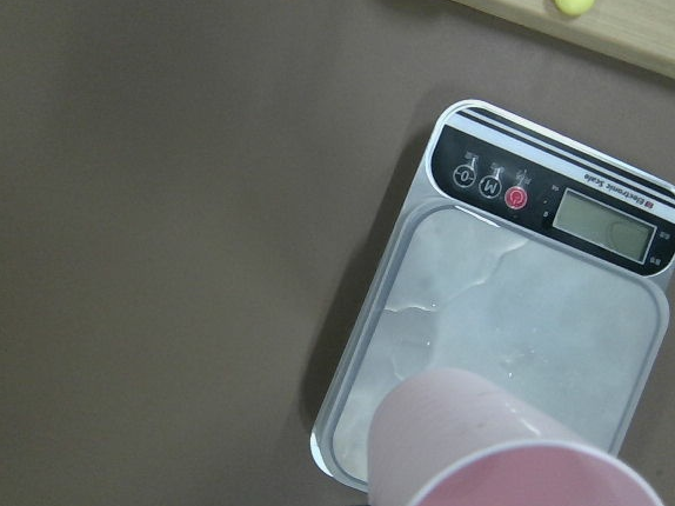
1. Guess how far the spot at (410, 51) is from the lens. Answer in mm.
295
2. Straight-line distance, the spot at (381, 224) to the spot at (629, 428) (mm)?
185
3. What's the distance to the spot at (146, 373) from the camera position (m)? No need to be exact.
0.29
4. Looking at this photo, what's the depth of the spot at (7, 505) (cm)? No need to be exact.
29
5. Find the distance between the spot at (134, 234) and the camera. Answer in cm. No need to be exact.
29
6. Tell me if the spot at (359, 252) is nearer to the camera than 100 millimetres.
nope
